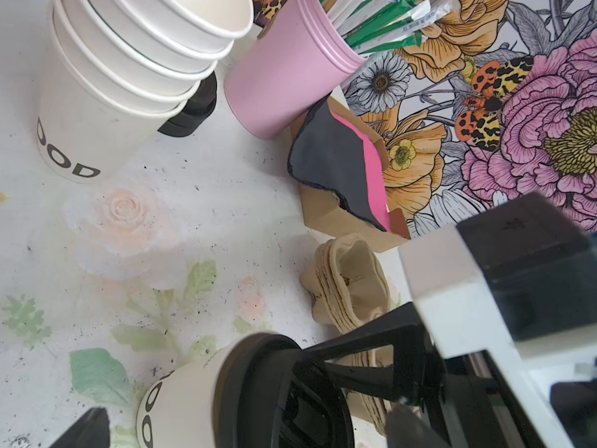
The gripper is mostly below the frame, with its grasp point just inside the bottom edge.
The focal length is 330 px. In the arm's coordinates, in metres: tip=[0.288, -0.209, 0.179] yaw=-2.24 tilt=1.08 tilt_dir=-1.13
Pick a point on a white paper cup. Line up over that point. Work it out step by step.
White paper cup: at (131, 25)
Spot straight below the gripper: (83, 417)
Offset right in the picture: about -0.050 m, after correcting for the viewing angle (in raw pixels, the point is right of the landing spot)
Offset up in the picture: about 0.162 m
Picture right, in the arm's axes = (cos(yaw), sin(yaw)) = (cos(-2.24), sin(-2.24)) = (-0.620, -0.784)
Picture up, in the arm's axes = (-sin(yaw), cos(yaw)) = (0.784, -0.620)
Move = offset right * picture right + offset up * picture up = -0.050 * (-0.620, -0.784) + 0.162 * (0.784, -0.620) = (0.158, -0.061) m
Goal = tip + move = (0.288, -0.209) + (0.158, -0.061) = (0.446, -0.270) m
Distance to move = sqrt(0.158^2 + (-0.061)^2) = 0.169 m
Lined up before moving (within 0.02 m)? 0.169 >= 0.02, so no
